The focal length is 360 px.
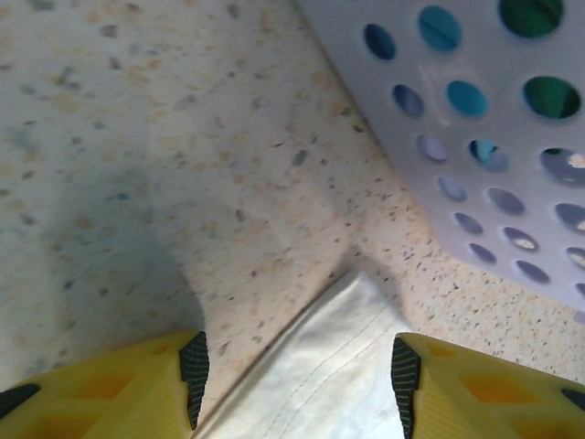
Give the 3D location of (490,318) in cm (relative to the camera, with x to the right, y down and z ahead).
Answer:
(9.6, 4.8, 17.1)

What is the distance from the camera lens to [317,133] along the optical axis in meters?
0.098

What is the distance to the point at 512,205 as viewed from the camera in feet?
0.285

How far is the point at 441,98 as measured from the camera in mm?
75

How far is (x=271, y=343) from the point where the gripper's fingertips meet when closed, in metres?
0.016

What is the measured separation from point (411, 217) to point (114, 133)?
0.315 ft

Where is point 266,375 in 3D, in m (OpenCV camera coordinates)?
(-0.008, 0.048, 0.109)

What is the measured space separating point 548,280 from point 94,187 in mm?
119

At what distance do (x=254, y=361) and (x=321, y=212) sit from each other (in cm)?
4.8

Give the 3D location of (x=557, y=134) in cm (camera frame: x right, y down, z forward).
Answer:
(4.7, -1.5, 6.3)

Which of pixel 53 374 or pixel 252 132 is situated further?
pixel 252 132

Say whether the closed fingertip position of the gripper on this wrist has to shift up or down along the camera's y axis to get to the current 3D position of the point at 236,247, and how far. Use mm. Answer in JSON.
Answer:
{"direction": "up", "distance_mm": 27}

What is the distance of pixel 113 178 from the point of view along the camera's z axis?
0.076m

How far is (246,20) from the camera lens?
0.268 feet

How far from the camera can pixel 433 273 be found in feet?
0.457

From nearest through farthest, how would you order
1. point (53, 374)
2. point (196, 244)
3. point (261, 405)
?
point (53, 374) < point (196, 244) < point (261, 405)

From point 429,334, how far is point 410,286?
0.095 ft

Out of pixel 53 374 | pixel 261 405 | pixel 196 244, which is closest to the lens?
pixel 53 374

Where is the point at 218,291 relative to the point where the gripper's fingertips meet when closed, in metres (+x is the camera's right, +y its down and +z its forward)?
(-0.021, -0.015, 0.001)

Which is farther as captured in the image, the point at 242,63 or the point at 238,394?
the point at 238,394

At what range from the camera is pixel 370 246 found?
11.8 cm

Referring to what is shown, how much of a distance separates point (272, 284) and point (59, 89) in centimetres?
6.8

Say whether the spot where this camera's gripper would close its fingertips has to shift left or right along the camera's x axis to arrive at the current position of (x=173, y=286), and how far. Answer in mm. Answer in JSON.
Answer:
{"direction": "left", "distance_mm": 31}

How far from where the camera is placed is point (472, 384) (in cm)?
6.9

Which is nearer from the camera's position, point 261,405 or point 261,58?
point 261,58

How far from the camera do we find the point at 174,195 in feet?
0.272

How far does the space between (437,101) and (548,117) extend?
0.073 ft
